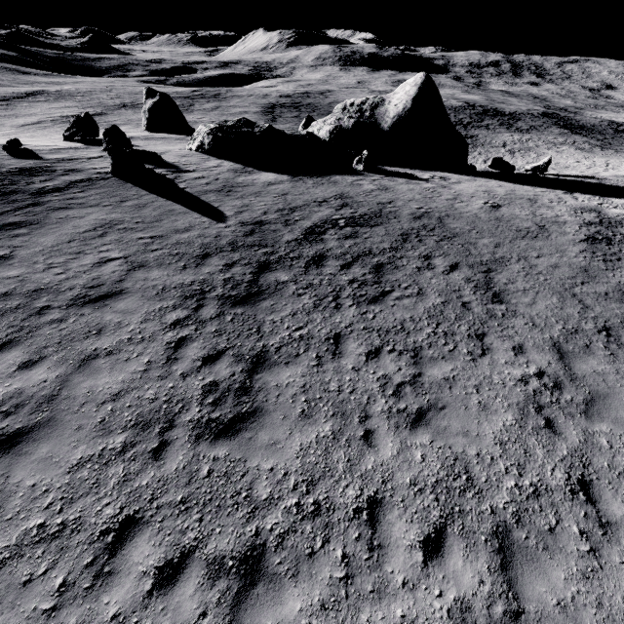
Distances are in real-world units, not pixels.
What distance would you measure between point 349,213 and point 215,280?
7.60m

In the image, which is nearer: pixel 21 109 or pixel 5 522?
pixel 5 522

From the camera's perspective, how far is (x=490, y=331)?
358 inches

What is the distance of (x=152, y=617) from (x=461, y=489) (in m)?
5.25

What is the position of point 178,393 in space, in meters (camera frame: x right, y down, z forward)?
(-2.98, 1.82, 6.98)

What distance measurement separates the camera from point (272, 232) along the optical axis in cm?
1271

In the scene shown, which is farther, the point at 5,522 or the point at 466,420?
the point at 466,420

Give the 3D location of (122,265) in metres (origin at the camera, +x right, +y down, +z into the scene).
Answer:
(-6.25, -1.53, 10.29)

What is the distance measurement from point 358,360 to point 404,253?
5932 millimetres

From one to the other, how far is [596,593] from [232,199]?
16065mm

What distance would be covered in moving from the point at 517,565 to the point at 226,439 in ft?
17.5

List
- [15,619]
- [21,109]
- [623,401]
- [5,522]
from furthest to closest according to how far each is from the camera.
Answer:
[21,109]
[623,401]
[5,522]
[15,619]

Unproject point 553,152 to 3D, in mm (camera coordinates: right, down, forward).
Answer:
(37028, -24461, 47875)

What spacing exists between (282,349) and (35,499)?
5.30 meters

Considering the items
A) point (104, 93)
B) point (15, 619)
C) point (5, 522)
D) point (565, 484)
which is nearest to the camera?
point (15, 619)

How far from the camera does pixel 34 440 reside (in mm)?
6020

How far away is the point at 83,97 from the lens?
56781 millimetres

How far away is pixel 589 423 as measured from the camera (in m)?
6.96

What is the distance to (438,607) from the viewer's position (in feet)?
14.8

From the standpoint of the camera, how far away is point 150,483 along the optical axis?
5.57 meters

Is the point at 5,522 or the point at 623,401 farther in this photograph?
the point at 623,401

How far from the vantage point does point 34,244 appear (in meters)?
10.8

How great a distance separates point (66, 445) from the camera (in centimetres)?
599
